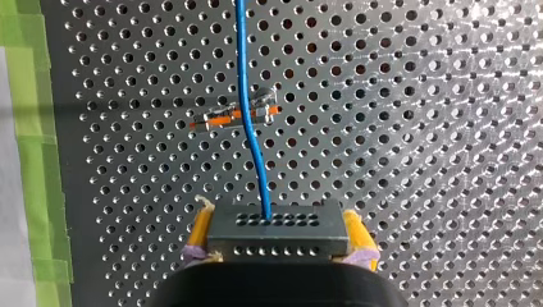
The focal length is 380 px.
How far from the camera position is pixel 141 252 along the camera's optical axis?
374 mm

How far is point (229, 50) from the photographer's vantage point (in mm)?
325

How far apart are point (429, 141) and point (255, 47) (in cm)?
16.6

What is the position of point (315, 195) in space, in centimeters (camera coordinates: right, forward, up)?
(3.8, 34.5, -2.8)

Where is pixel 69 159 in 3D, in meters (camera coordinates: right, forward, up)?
(-0.189, 0.360, 0.005)

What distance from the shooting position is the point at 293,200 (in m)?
0.349

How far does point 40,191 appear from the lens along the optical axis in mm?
371

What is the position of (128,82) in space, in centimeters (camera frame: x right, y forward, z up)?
(-12.7, 34.0, 7.2)

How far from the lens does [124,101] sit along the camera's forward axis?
13.48 inches

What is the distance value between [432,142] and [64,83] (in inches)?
12.76

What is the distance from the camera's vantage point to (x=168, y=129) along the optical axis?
0.344 meters

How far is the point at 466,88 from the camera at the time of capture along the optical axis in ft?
1.030

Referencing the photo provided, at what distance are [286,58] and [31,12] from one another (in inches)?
8.85

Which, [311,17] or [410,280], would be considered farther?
[410,280]

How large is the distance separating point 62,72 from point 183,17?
121 mm

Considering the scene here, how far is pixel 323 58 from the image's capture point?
1.068 feet

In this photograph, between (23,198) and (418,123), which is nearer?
(418,123)

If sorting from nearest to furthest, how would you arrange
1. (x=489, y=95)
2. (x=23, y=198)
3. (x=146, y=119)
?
(x=489, y=95), (x=146, y=119), (x=23, y=198)

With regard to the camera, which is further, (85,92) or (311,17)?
(85,92)

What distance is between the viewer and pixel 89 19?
33.0 centimetres

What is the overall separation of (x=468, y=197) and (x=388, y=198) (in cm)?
6.6

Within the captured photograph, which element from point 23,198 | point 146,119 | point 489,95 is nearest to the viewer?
point 489,95

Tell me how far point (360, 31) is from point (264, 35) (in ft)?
0.256
